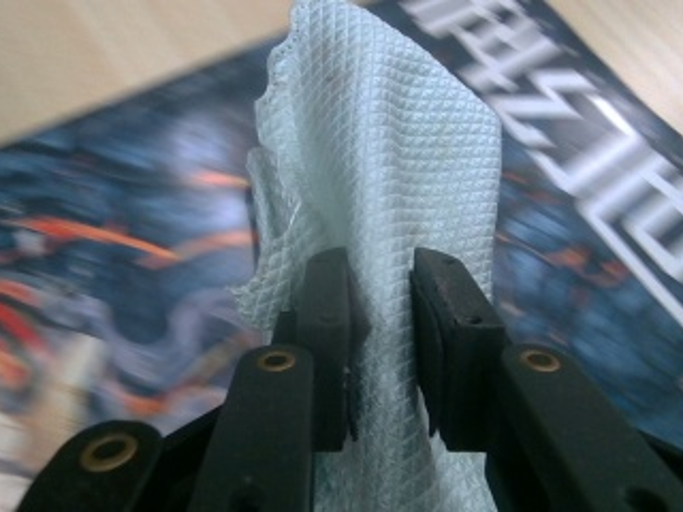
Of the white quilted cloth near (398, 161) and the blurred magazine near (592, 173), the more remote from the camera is the blurred magazine.
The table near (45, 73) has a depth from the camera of 133 mm.
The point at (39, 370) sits 97 mm from the camera.
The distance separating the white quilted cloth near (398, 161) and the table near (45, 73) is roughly 109 mm.
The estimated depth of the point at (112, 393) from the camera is 98 mm.
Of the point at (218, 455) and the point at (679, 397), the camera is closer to the point at (218, 455).
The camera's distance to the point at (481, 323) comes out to 71 mm.
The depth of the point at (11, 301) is 101 mm.
